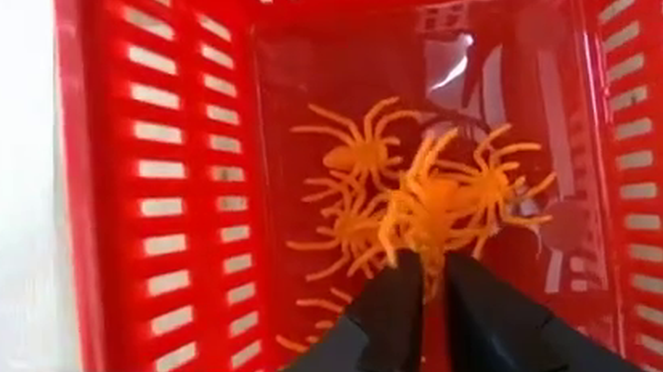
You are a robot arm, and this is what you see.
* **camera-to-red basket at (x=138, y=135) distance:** 9.6 cm
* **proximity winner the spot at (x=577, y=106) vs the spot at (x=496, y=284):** the spot at (x=496, y=284)
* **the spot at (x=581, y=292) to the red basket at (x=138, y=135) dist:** 10.5 cm
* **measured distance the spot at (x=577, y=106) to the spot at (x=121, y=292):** 10.8 cm
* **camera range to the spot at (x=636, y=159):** 11.0 cm
